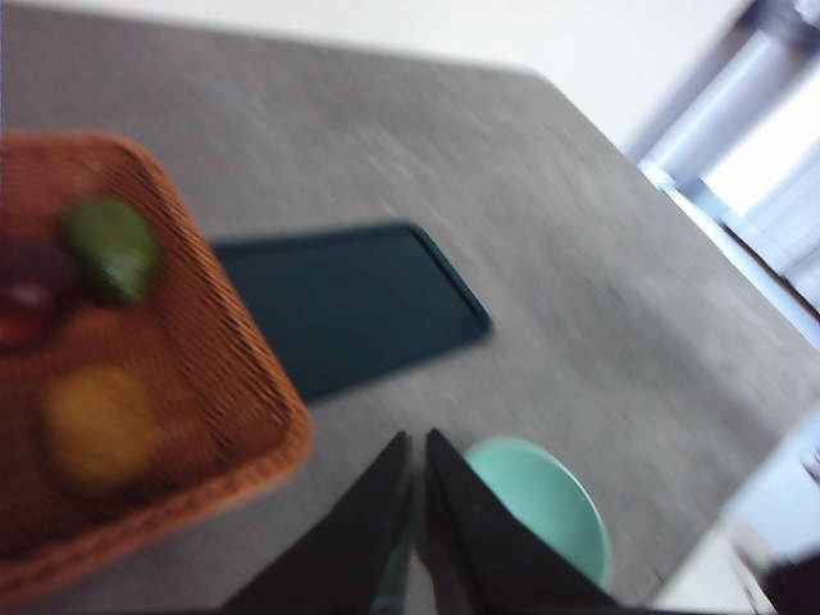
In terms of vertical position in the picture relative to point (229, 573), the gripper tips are further up.
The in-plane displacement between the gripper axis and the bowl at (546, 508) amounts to 3.6 inches to the right and 8.6 inches down.
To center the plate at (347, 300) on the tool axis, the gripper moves 2.5 inches to the left and 4.0 inches down.
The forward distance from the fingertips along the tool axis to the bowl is 9.7 inches.
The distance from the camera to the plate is 20.1 inches.
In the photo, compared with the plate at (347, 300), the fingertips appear lower.
